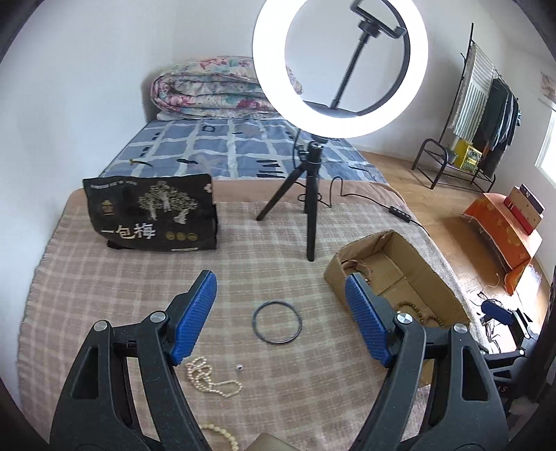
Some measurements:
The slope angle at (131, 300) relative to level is 0 deg.
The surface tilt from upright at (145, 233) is 13 deg.
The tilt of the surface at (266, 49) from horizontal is 80 deg.
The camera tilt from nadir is 48 deg.
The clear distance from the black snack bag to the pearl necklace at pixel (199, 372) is 17.7 cm.
